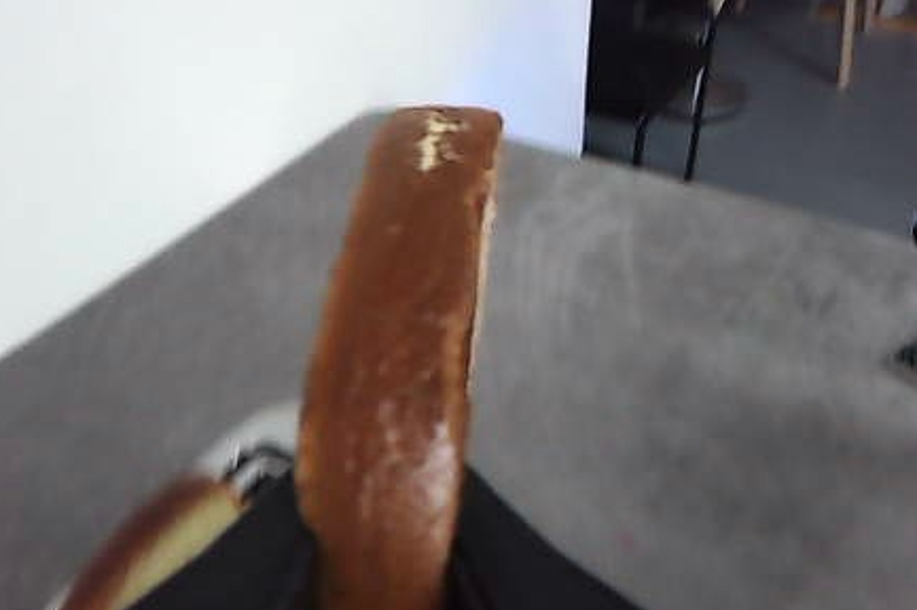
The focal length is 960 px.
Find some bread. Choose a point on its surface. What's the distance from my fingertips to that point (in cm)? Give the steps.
Where the fingertips would meet: pixel (376, 464), depth: about 13.3 cm
Bread: pixel (388, 380), depth: about 9.4 cm
Forward = object depth - fingertip depth = 9.4 - 13.3 = -3.9 cm
Right of the fingertips: about 0.1 cm
Down from the fingertips: about -1.6 cm
Distance = sqrt(forward^2 + right^2 + down^2) = sqrt((-3.9)^2 + 0.1^2 + (-1.6)^2) = 4.2 cm
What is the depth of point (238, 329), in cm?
87.7
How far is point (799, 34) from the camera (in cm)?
331.8
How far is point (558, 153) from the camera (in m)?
1.09
